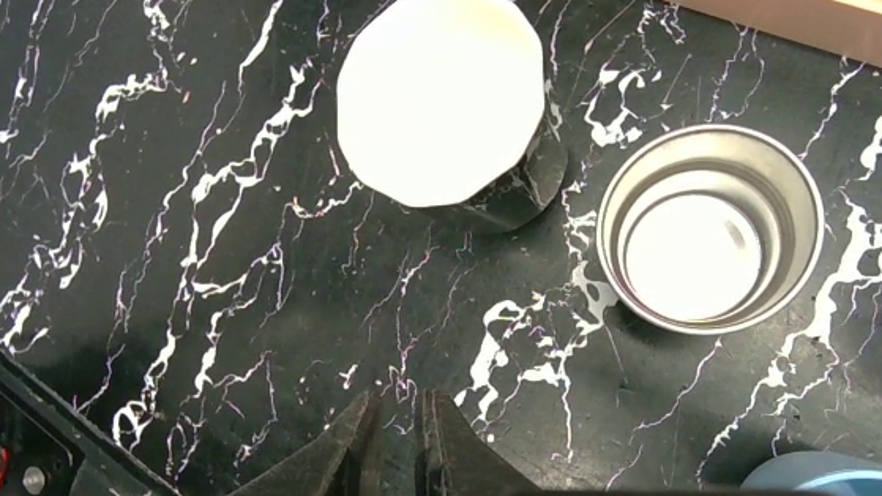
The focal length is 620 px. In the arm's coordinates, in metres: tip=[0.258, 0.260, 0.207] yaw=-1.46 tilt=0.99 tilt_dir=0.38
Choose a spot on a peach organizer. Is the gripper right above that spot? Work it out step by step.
Peach organizer: pixel (860, 2)
Spot straight below the gripper: (544, 382)
Offset right in the image ≈ 0.138 m
Offset up in the image ≈ 0.153 m
Image right, in the arm's axes = (cos(yaw), sin(yaw)) = (cos(-1.46), sin(-1.46)) = (0.111, -0.994)
Image up, in the arm's axes = (-sin(yaw), cos(yaw)) = (0.994, 0.111)
Move = offset right × image right + offset up × image up = 0.138 × (0.111, -0.994) + 0.153 × (0.994, 0.111) = (0.167, -0.120) m
New position = tip + move = (0.258, 0.260) + (0.167, -0.120) = (0.425, 0.140) m
Distance to move = √(0.167² + (-0.120)²) = 0.206 m
Lined up (within 0.02 m)? 0.206 ≥ 0.02, so no
